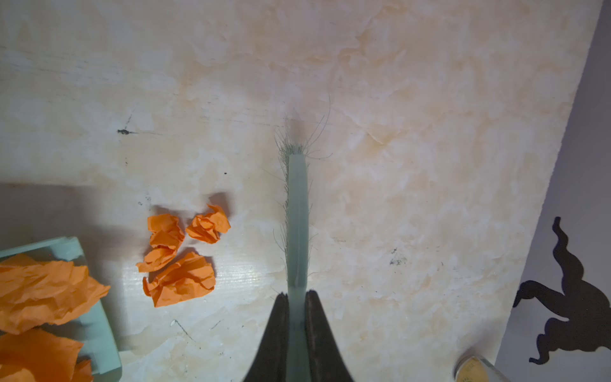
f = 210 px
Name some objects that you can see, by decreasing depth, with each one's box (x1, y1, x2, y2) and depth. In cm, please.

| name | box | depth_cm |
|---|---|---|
| crumpled orange paper | [143, 252, 215, 307] | 20.7 |
| crumpled orange paper | [186, 204, 231, 244] | 20.0 |
| light green dustpan | [0, 237, 122, 382] | 19.9 |
| crumpled orange paper | [136, 214, 185, 272] | 19.1 |

